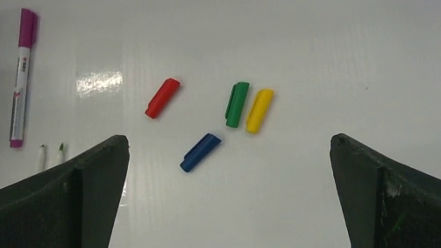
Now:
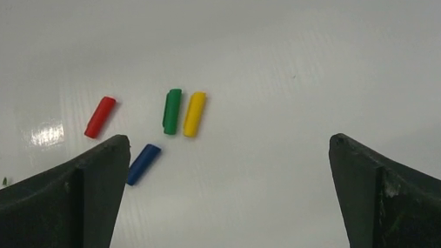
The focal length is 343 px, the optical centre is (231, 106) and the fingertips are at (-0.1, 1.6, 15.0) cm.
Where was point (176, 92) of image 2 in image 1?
[243, 85]
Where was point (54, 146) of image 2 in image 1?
[112, 120]
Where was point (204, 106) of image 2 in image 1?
[270, 103]
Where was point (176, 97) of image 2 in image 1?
[242, 91]
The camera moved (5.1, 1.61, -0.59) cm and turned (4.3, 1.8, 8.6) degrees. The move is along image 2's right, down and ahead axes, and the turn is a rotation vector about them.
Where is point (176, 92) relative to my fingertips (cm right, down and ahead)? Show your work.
Same point in image 1: (243, 85)
Lens distortion: small
With the camera's turn undone = (243, 85) rotated by (-4.3, -1.8, -8.6) degrees = (231, 110)
Disparity in x = 231 - 176 = 55 px
Pixels from centre = 231 - 231 = 0 px
Depth = (focal length * move right - pixels from centre * move ahead) / disparity = (343 * 5.1 - 0 * (-0.59)) / 55 = (1749.3 - 0) / 55 = 1749.3 / 55 = 31.8 cm
Right of the camera = (x - centre x) * depth / focal length = (176 - 231) * 31.8 / 343 = -5.1 cm
Down from the camera = (y - centre y) * depth / focal length = (92 - 106) * 31.8 / 343 = -1.3 cm
From the fingertips = (right, down, depth) - fingertips = (-5.1, -1.3, 31.8) - (-0.1, 1.6, 15.0) = (-5.0, -2.9, 16.8) cm
Between the fingers? no
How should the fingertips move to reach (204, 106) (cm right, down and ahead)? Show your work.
Same point in image 1: (270, 103)
Lens distortion: small
With the camera's turn undone = (270, 103) rotated by (-4.3, -1.8, -8.6) degrees = (260, 124)
Disparity in x = 260 - 204 = 56 px
Pixels from centre = 260 - 231 = 29 px
Depth = (focal length * move right - pixels from centre * move ahead) / disparity = (343 * 5.1 - 29 * (-0.59)) / 56 = (1749.3 - (-17.11)) / 56 = 1766.41 / 56 = 31.5 cm
Right of the camera = (x - centre x) * depth / focal length = (204 - 231) * 31.5 / 343 = -2.5 cm
Down from the camera = (y - centre y) * depth / focal length = (106 - 106) * 31.5 / 343 = 0.0 cm
From the fingertips = (right, down, depth) - fingertips = (-2.5, 0.0, 31.5) - (-0.1, 1.6, 15.0) = (-2.4, -1.6, 16.5) cm
Between the fingers? no
